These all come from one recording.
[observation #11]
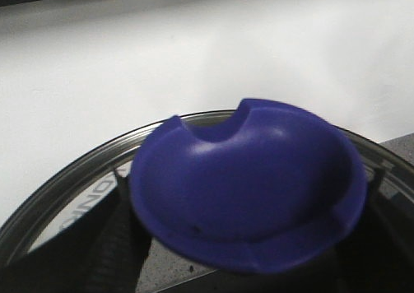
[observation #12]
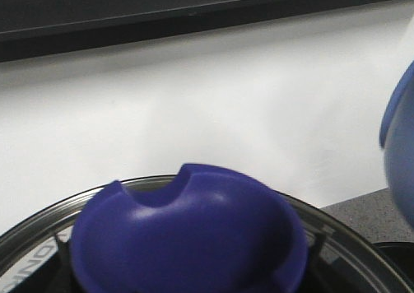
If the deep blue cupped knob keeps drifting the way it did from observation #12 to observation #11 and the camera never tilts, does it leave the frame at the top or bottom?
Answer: top
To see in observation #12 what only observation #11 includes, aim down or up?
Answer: down
